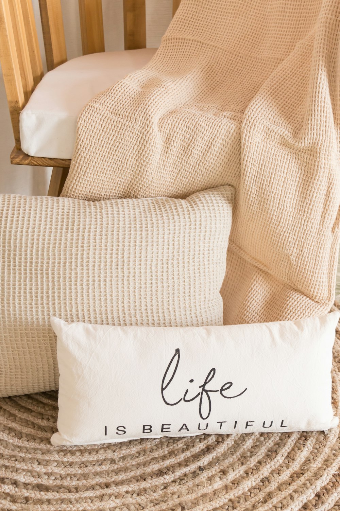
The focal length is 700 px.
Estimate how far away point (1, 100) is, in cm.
181.3
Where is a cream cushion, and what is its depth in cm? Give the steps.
Position in the image: (71, 99)
Opposite edges: (22, 146), (155, 48)
Size in the image = √((155 - 22)² + (146 - 48)²) = 165 px
Real size ≈ 34.0 cm
Depth = focal length × real size / size in the image = 700 × 34.0 / 165 = 144.2 cm
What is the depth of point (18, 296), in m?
1.306
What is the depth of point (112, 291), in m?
1.319
